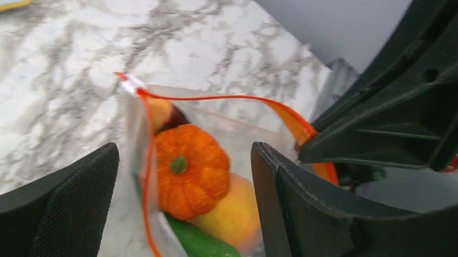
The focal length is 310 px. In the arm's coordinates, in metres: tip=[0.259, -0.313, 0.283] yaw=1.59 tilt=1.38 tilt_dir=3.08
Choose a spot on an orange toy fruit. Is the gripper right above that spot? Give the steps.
Orange toy fruit: at (193, 160)
Spot straight below the gripper: (99, 221)
Offset right in the picture: about 0.044 m
Offset up in the picture: about 0.028 m
Picture right, in the arm's axes = (cos(yaw), sin(yaw)) = (cos(1.59), sin(1.59)) = (-0.019, 1.000)
Picture up, in the arm's axes = (-sin(yaw), cos(yaw)) = (-1.000, -0.019)
Move = offset right * picture right + offset up * picture up = 0.044 * (-0.019, 1.000) + 0.028 * (-1.000, -0.019) = (-0.029, 0.043) m
Target = tip + move = (0.259, -0.313) + (-0.029, 0.043) = (0.230, -0.270) m
Length of the move = sqrt((-0.029)^2 + 0.043^2) = 0.052 m
Lined up (within 0.02 m)? 0.052 >= 0.02, so no
